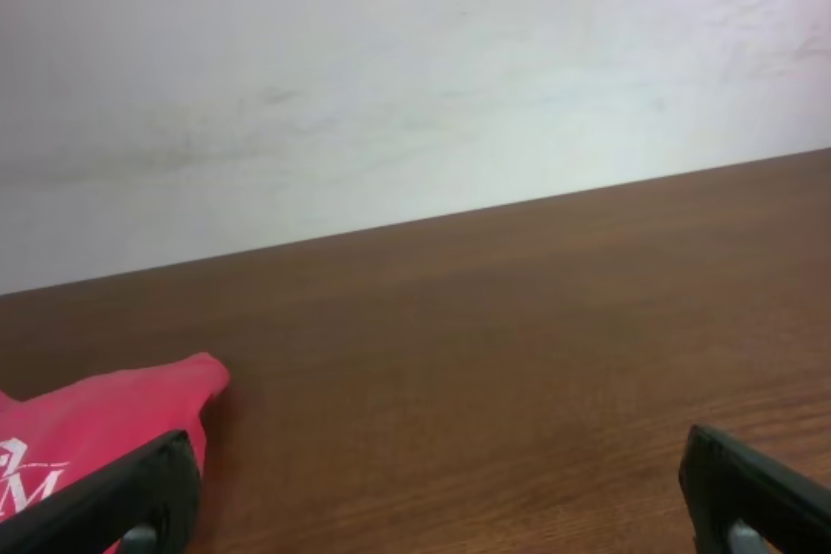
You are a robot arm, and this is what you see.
The gap between the jaw tips and the fabric seen at (30, 445) is about 0.316 metres.
